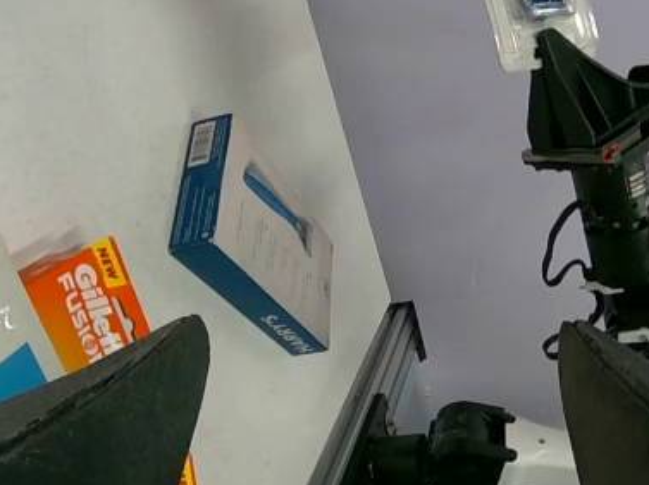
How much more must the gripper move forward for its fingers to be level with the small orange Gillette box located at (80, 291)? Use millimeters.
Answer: 105 millimeters.
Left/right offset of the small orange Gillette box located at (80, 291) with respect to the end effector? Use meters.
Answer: Left by 0.153 meters.
